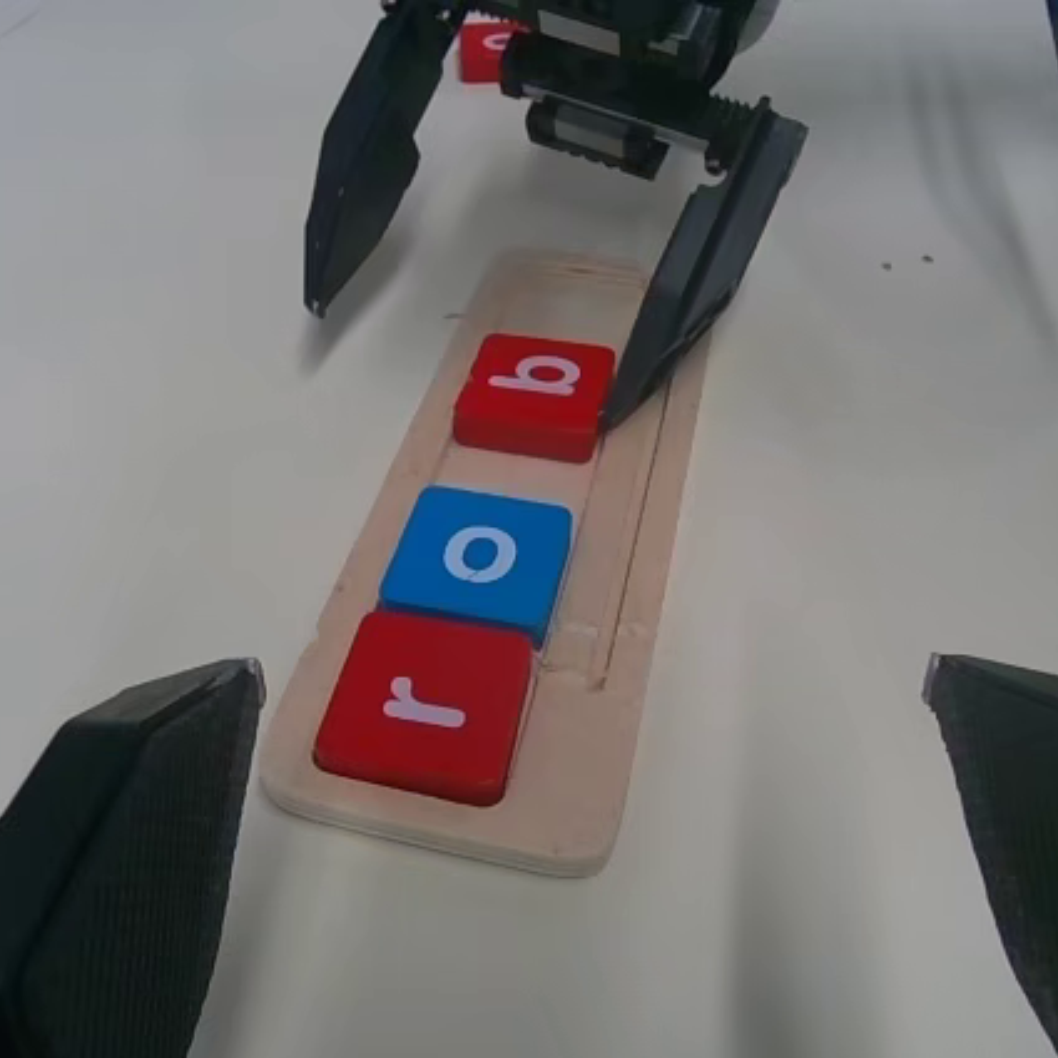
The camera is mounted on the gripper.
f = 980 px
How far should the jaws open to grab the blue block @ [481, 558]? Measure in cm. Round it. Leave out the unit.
3
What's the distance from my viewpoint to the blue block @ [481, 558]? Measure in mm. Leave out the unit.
183
